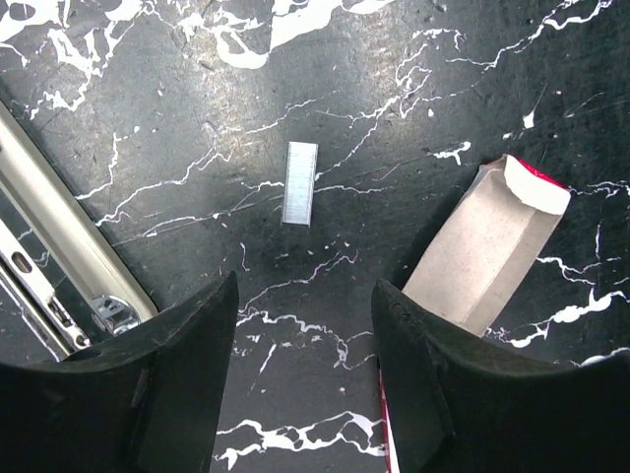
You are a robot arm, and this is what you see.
<question>Where along the depth axis is pixel (152, 420), counting from the camera? Use cm.</question>
<answer>7.1</answer>
<question>How much greater is the camera distance to pixel (94, 39) than to pixel (416, 362)? Use cm.</question>
<answer>6.3</answer>
<question>Estimate, in the real 3D scene, the distance from pixel (351, 387) to pixel (66, 321). Use cm.</question>
<answer>13.1</answer>
<question>What depth does the camera see pixel (167, 191) at? Use cm.</question>
<answer>16.5</answer>
<question>depth of pixel (329, 248)
Use cm.</question>
<answer>17.5</answer>
<question>Could you check which is nearer to the camera, pixel (66, 321) or pixel (351, 387)?</question>
<answer>pixel (66, 321)</answer>
